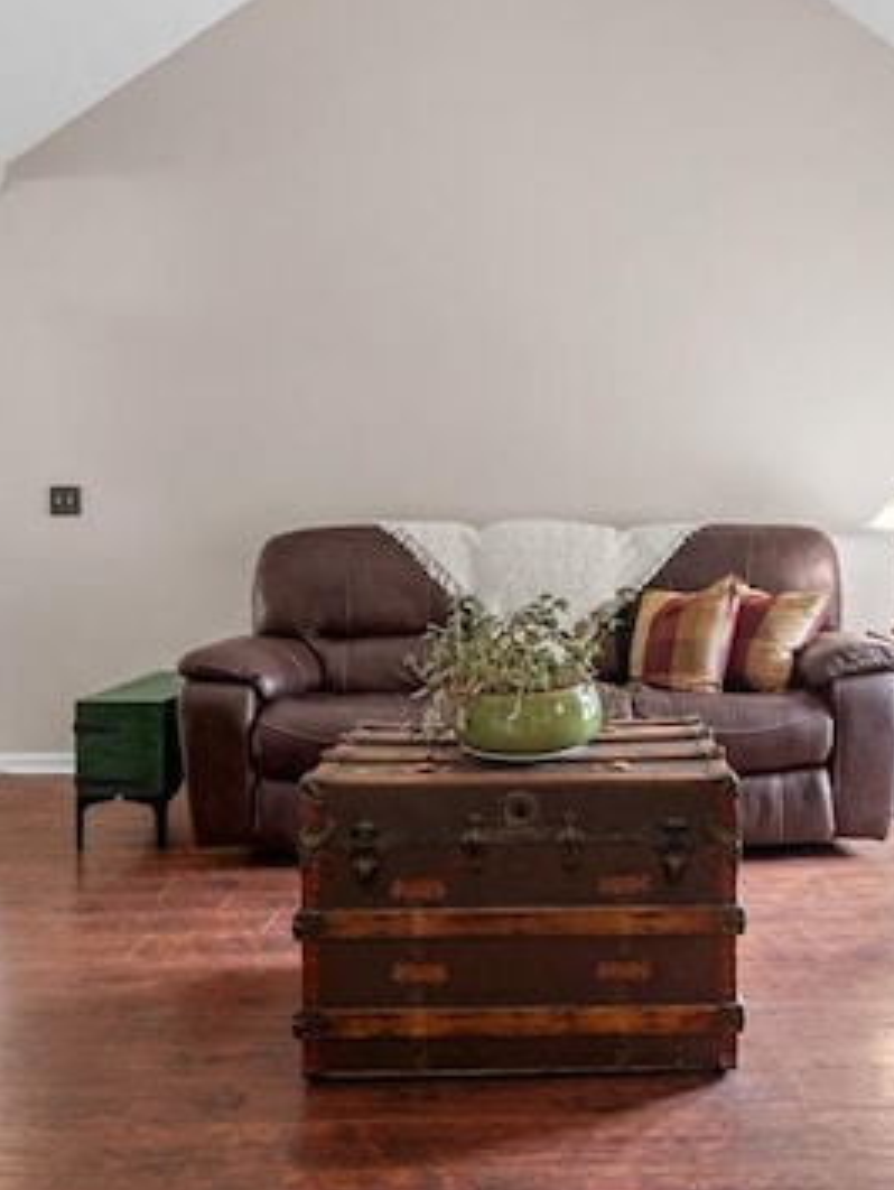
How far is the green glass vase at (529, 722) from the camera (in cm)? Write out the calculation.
Edge pixels: (454, 734), (603, 717)
Real size ≈ 30.2 cm
Size in pixels = √((603 − 454)² + (734 − 717)²) = 150 px
Focal length ≈ 1120 px
Depth = focal length × real size / size in pixels = 1120 × 30.2 / 150 = 225.5 cm
